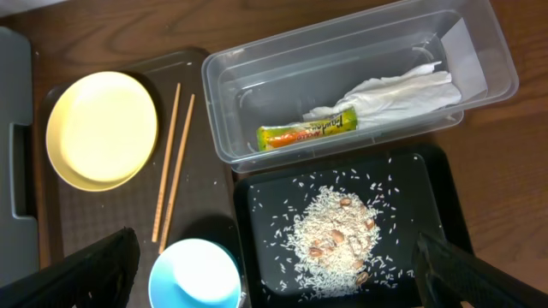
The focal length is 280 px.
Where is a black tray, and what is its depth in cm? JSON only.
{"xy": [425, 202], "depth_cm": 36.1}
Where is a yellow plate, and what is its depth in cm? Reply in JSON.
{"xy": [101, 132], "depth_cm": 43.9}
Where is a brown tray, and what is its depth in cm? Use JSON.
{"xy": [96, 213], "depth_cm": 42.2}
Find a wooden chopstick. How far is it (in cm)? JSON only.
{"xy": [191, 105], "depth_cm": 42.2}
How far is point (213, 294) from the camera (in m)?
0.377
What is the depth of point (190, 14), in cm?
44.9
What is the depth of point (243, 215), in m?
0.391
